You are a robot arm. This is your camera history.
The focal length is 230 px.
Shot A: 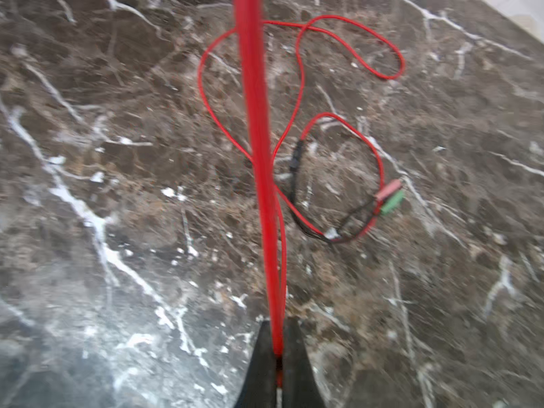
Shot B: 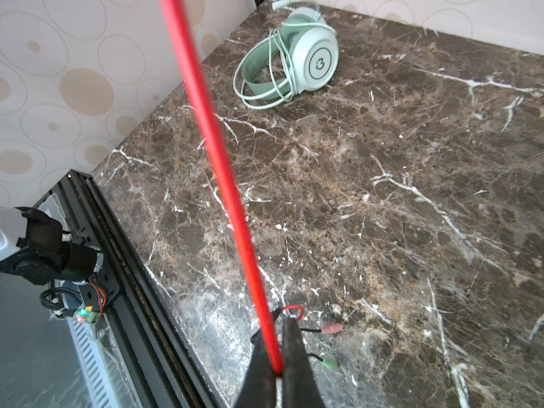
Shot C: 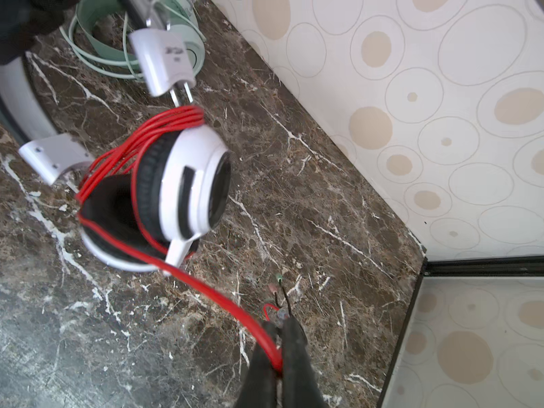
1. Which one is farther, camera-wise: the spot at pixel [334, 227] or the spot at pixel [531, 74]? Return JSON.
{"result": "spot at pixel [334, 227]"}
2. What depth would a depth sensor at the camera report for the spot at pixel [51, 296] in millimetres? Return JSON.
{"result_mm": 325}
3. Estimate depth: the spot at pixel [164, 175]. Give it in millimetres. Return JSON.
{"result_mm": 162}
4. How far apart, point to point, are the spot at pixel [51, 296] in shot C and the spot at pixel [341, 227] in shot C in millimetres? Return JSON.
{"result_mm": 530}
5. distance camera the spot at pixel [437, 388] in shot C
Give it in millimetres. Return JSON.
{"result_mm": 475}
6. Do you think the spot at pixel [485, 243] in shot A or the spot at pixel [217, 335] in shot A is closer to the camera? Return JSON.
{"result": "spot at pixel [217, 335] in shot A"}
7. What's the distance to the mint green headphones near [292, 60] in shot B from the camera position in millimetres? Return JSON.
{"result_mm": 421}
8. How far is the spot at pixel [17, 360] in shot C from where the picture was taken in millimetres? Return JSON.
{"result_mm": 299}
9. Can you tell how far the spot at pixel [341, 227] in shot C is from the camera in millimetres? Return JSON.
{"result_mm": 552}
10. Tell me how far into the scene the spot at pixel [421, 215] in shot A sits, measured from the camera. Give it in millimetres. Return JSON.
{"result_mm": 236}
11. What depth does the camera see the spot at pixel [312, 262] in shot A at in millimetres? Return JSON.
{"result_mm": 214}
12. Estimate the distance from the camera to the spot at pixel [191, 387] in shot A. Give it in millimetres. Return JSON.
{"result_mm": 182}
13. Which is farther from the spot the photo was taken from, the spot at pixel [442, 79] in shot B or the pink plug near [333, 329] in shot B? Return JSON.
{"result": "spot at pixel [442, 79] in shot B"}
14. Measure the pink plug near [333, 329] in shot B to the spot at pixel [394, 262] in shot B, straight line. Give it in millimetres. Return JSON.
{"result_mm": 120}
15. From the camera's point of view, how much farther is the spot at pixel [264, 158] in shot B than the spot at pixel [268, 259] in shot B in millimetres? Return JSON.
{"result_mm": 80}
